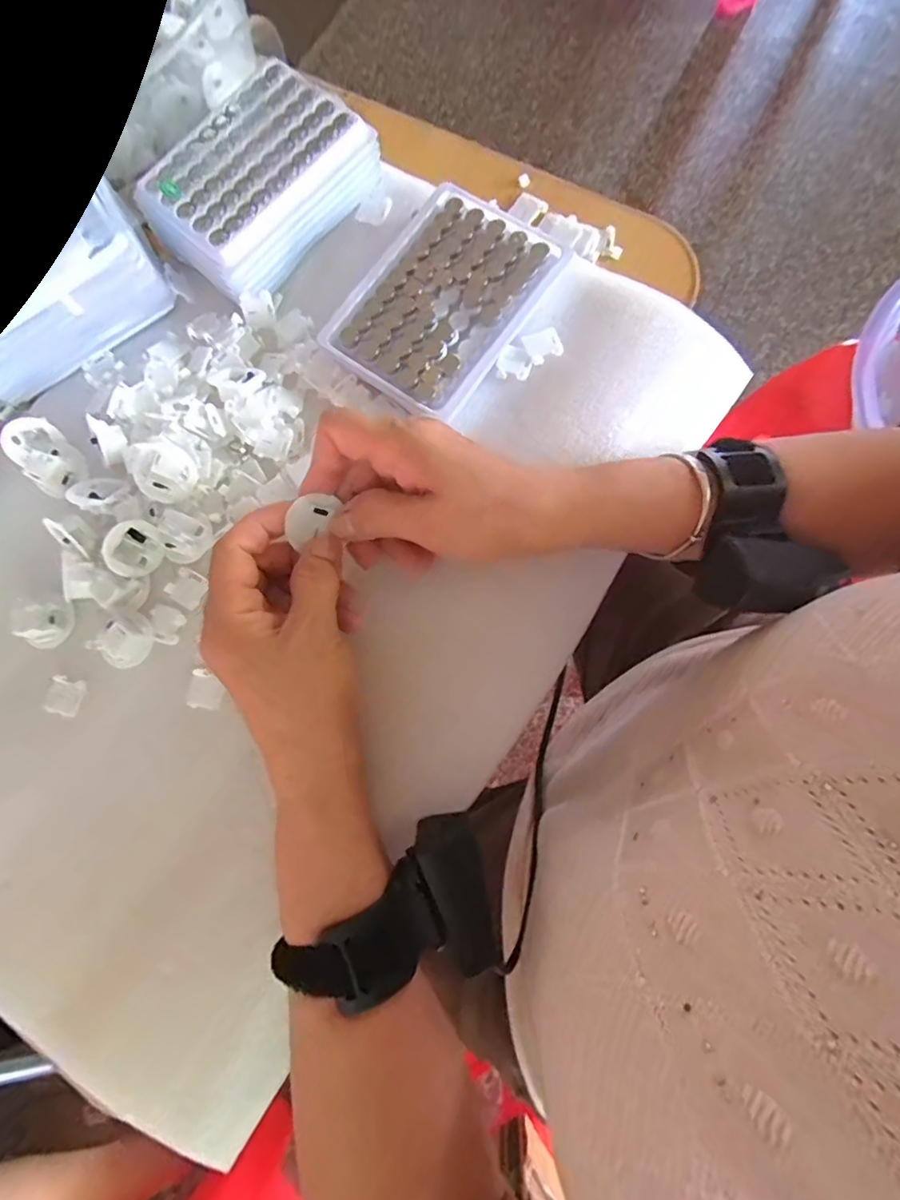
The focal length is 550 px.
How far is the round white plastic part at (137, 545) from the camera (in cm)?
31.6
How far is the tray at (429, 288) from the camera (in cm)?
32.4
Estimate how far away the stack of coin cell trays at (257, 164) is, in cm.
34.4
